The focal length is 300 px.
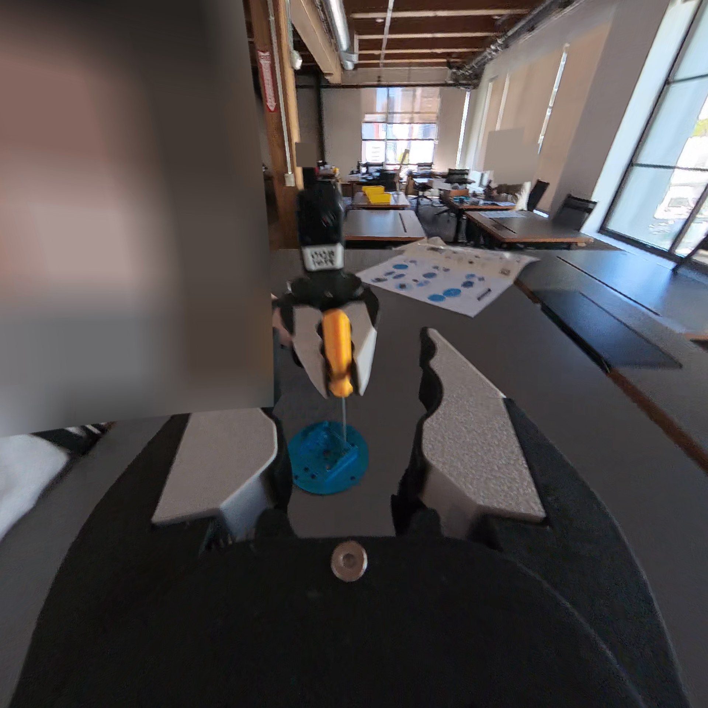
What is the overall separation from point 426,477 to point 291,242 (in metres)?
4.063

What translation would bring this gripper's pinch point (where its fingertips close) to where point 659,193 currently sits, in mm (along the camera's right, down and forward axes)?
(3689, -1921, 3432)

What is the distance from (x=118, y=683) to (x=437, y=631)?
1.68 inches

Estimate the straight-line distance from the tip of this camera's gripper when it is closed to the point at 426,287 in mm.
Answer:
507

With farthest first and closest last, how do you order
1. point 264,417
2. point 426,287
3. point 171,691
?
1. point 426,287
2. point 264,417
3. point 171,691

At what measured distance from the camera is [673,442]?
11.96 inches

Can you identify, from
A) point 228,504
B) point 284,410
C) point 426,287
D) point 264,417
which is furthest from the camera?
point 426,287

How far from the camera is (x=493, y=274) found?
26.07 inches

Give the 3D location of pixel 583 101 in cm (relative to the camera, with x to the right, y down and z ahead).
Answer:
(329.3, -361.6, 426.2)

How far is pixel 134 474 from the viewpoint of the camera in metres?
0.069

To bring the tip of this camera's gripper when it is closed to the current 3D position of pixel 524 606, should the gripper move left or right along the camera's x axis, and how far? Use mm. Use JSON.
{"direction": "right", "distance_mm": 27}

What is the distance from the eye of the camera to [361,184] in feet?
15.861

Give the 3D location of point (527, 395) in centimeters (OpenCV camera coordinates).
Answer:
(21.1, 5.0, 36.0)

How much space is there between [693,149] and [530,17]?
323.2 centimetres

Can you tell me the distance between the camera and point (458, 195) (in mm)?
4359

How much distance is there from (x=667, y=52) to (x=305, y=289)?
18.749ft

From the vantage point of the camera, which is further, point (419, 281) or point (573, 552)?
point (419, 281)

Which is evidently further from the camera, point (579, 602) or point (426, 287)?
point (426, 287)

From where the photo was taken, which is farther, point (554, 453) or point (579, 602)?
point (554, 453)

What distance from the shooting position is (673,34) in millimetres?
3232

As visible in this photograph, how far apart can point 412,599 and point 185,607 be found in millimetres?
35

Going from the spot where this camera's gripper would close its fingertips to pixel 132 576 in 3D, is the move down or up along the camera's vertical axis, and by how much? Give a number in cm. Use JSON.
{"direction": "down", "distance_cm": 5.2}

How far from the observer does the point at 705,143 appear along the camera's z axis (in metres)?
3.110

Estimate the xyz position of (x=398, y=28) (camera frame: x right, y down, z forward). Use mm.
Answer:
(752, -5472, 4989)

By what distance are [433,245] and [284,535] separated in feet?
2.885

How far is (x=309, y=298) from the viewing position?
0.934 feet

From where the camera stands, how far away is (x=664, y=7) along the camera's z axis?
10.206 feet
